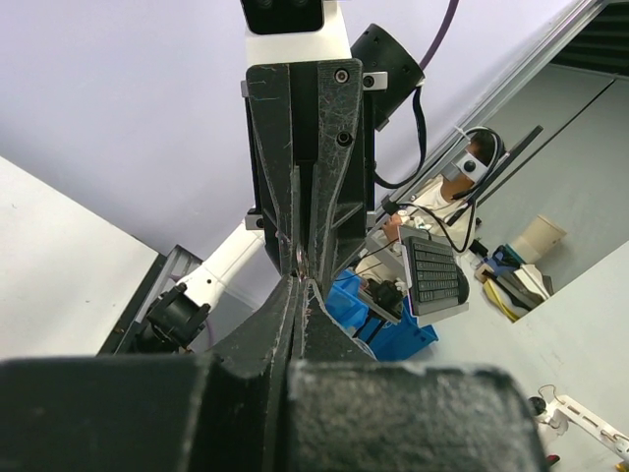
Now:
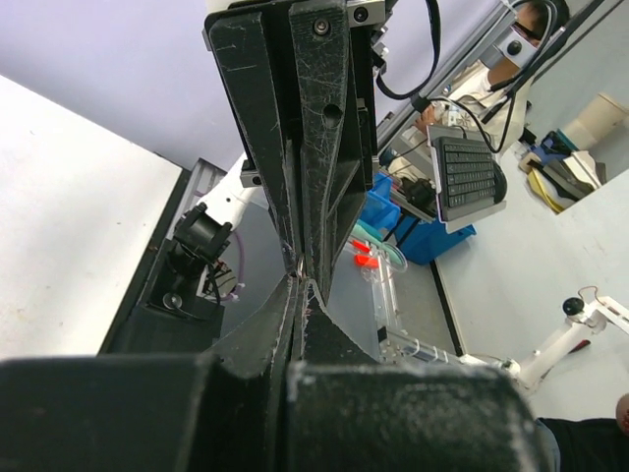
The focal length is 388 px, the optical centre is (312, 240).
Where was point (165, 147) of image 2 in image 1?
[144, 231]
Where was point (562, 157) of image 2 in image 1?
[513, 269]
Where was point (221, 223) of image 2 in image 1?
[199, 304]
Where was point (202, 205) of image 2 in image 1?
[182, 285]
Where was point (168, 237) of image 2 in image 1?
[137, 320]
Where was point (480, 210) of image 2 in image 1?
[446, 309]
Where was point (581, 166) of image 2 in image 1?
[530, 278]
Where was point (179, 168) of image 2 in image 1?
[155, 253]
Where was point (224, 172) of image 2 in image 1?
[200, 260]
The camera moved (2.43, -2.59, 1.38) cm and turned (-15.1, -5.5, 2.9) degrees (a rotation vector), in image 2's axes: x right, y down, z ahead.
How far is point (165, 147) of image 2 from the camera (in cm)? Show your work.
In image 1: (144, 231)
Lens distortion: small
With the camera's turn undone = (144, 231) rotated by (15.1, 5.5, -2.9) degrees = (178, 136)
Disparity in x = 178 - 165 = 13 px
Pixels from centre = 178 - 312 = -134 px
Depth = (focal length * move right - pixels from centre * move ahead) / disparity = (388 * 2.43 - (-134) * 1.38) / 13 = (942.84 - (-184.92)) / 13 = 1127.76 / 13 = 86.8 cm
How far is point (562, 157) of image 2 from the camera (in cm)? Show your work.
In image 1: (513, 269)
Lens distortion: small
With the camera's turn undone = (513, 269) rotated by (15.1, 5.5, -2.9) degrees = (566, 152)
Disparity in y = 152 - 157 = -5 px, too small to triangulate
Depth: about 252.6 cm
